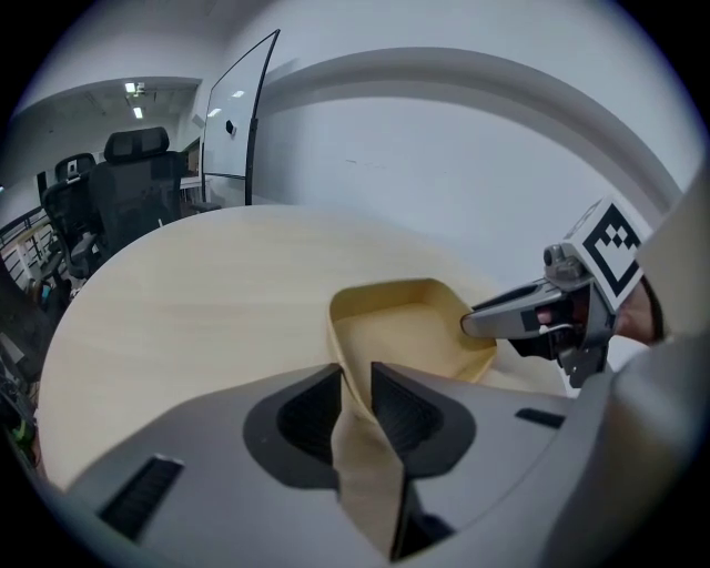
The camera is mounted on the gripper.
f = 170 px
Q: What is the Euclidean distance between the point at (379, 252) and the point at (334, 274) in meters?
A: 0.173 metres
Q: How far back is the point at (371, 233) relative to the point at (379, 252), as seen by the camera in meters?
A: 0.118 metres
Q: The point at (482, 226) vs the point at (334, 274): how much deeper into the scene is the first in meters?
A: 0.241 metres
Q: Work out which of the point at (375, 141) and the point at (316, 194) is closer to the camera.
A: The point at (375, 141)
